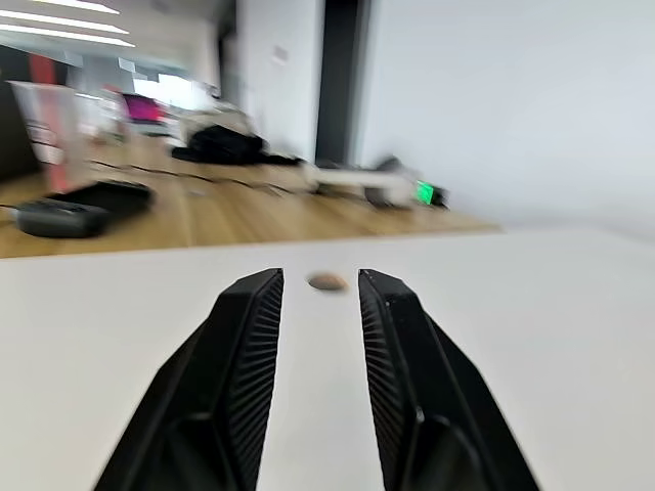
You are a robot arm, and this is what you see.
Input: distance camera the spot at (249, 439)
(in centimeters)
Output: around 6.1 centimeters
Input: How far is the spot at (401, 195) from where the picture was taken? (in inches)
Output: around 29.5 inches
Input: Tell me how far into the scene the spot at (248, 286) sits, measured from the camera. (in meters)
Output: around 0.077 meters
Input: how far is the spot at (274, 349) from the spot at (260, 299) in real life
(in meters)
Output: around 0.016 meters
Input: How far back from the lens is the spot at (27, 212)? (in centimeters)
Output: around 35.3 centimeters
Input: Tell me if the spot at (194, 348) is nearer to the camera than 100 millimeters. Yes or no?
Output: yes
